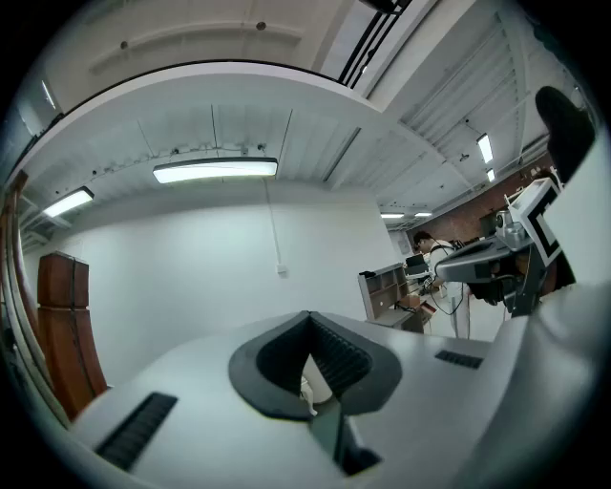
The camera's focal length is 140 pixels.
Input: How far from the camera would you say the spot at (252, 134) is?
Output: 46.9 inches
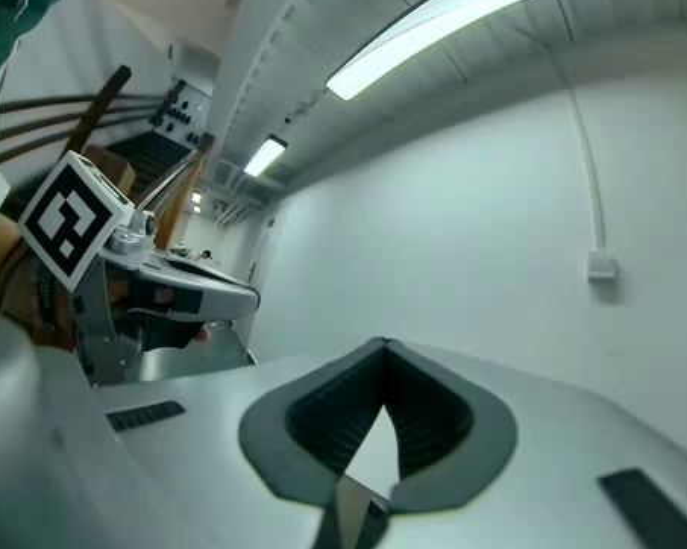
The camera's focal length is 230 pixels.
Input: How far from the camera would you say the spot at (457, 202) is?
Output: 36.4 inches
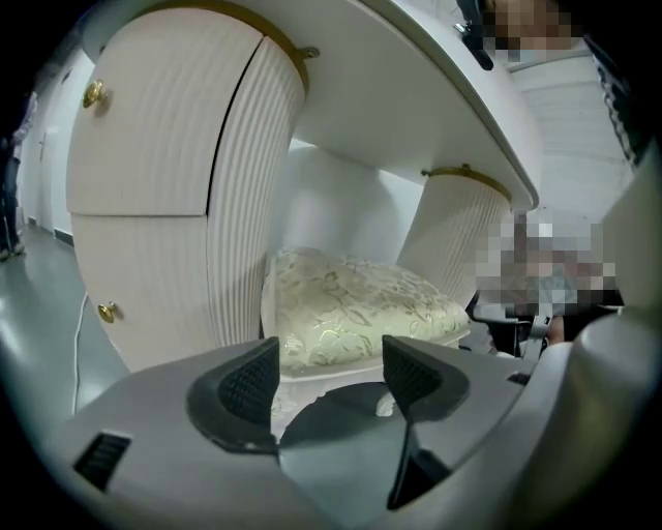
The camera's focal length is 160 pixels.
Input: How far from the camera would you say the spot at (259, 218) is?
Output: 9.0 inches
